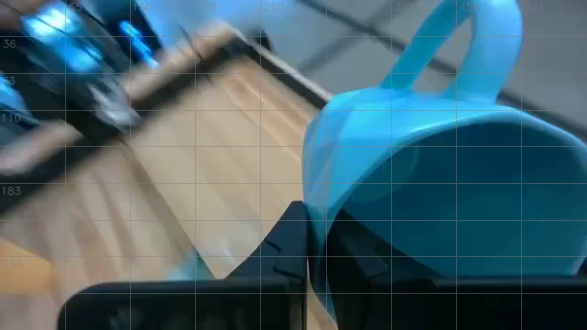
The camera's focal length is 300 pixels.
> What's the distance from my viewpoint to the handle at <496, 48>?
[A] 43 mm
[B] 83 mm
B
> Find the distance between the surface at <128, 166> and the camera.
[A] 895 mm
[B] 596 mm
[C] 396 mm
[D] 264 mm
B
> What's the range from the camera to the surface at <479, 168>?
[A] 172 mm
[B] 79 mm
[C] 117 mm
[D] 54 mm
C
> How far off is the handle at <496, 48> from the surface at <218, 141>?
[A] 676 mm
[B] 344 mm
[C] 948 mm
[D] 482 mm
D
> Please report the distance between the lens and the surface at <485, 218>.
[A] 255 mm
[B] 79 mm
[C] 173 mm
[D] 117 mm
D
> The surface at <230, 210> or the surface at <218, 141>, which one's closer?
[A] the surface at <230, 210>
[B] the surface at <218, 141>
A
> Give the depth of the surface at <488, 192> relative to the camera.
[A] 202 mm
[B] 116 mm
B
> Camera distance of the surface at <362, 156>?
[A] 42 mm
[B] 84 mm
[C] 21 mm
B
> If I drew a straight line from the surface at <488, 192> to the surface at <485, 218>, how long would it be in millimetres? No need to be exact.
10 mm
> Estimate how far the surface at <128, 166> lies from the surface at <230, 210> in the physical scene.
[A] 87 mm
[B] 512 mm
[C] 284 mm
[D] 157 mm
C
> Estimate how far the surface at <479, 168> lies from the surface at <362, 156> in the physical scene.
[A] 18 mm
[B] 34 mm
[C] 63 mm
C
